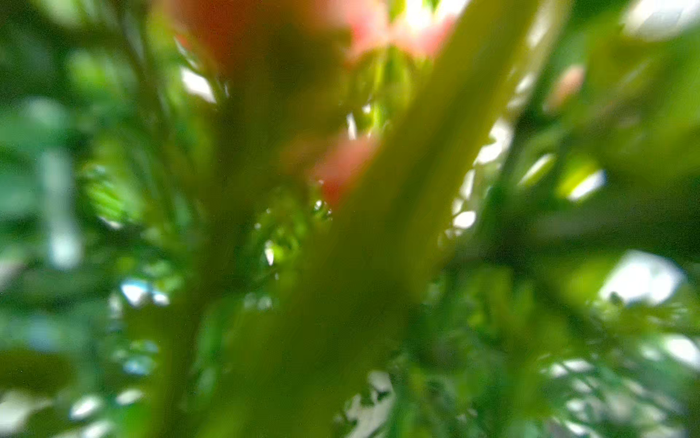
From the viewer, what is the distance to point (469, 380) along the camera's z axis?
0.239ft

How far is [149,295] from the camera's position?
0.109 metres

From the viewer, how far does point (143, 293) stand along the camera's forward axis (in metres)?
0.109

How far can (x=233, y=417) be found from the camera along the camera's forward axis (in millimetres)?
81

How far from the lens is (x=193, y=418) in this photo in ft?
0.201

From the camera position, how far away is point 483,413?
65 millimetres

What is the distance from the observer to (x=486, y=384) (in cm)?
13.7

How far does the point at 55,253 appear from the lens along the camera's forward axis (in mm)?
99
